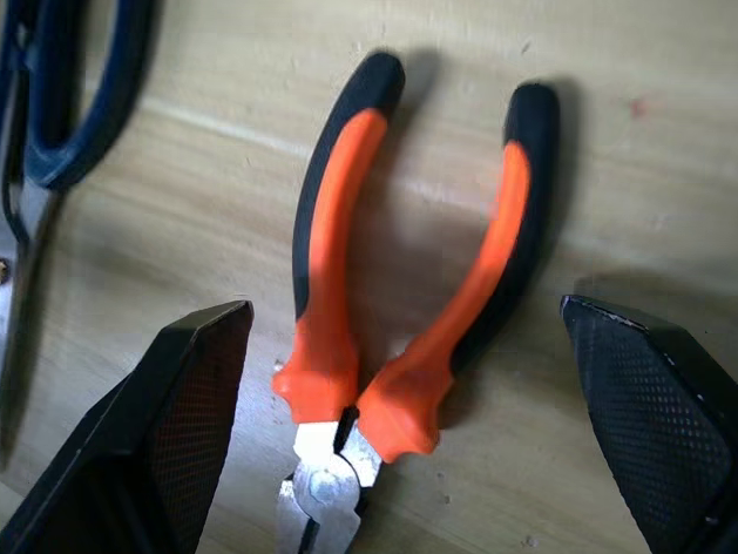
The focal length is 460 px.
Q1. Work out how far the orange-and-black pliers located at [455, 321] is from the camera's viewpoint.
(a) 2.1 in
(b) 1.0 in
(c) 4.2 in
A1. c

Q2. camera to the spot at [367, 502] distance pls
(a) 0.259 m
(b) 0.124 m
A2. b

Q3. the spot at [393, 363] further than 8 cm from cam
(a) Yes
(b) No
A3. a

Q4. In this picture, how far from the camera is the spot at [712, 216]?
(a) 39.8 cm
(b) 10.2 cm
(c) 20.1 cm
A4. b

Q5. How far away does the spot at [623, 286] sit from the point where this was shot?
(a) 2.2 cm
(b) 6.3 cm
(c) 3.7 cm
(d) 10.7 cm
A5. d

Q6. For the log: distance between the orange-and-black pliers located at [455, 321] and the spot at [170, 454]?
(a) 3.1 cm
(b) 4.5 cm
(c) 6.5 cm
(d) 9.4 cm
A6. c

